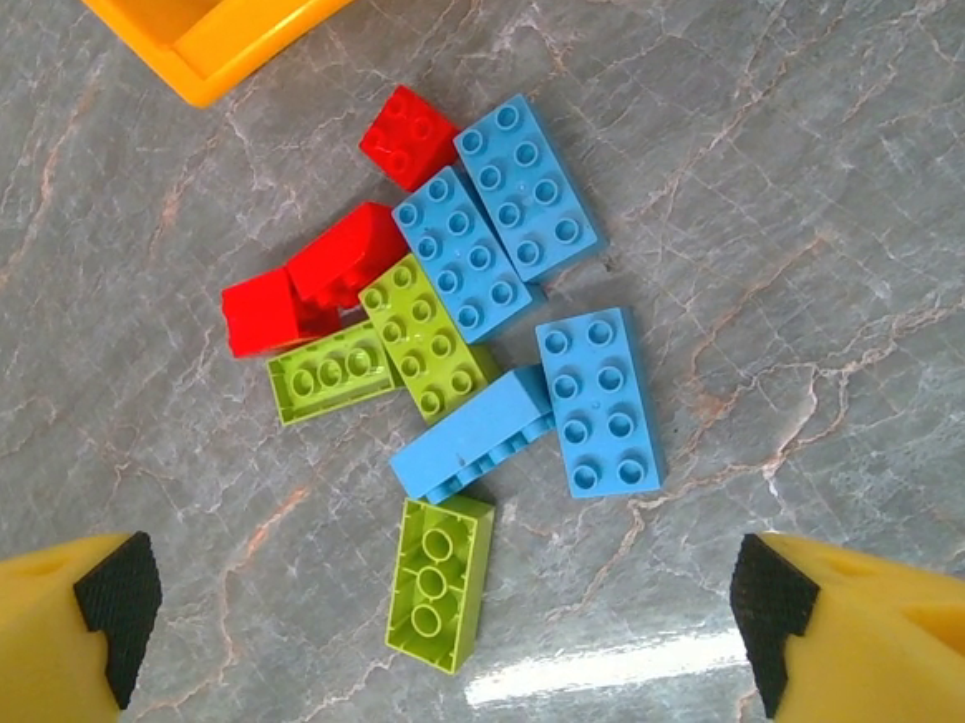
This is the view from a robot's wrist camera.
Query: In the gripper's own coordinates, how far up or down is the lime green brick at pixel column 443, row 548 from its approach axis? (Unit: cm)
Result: Down by 12.3 cm.
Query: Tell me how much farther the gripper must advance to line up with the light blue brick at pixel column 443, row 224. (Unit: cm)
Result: Roughly 17.7 cm.
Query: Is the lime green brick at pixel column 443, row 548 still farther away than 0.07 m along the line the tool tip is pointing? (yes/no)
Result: Yes.
